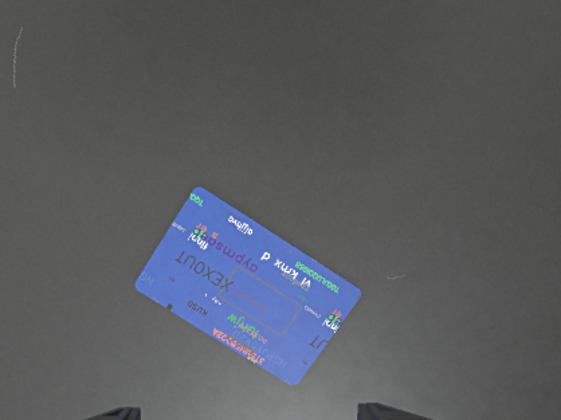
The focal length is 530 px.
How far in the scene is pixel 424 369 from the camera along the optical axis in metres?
0.24

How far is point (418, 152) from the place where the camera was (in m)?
0.23

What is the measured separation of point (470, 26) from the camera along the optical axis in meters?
0.22

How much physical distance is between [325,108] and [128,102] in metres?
0.08

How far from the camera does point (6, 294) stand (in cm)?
22.9

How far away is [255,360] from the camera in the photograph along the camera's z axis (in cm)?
23.6

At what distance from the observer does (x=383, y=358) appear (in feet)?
0.78

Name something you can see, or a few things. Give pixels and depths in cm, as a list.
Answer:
- card (246, 287): 23.1 cm

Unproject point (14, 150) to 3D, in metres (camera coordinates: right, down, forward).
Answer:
(-0.113, -0.025, 0.221)

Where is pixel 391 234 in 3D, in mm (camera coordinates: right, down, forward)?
(47, 11, 231)

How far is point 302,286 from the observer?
0.23 meters

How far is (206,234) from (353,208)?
0.06m

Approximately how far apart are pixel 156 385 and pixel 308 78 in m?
0.15

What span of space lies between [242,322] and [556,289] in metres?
0.14

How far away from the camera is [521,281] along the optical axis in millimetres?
236
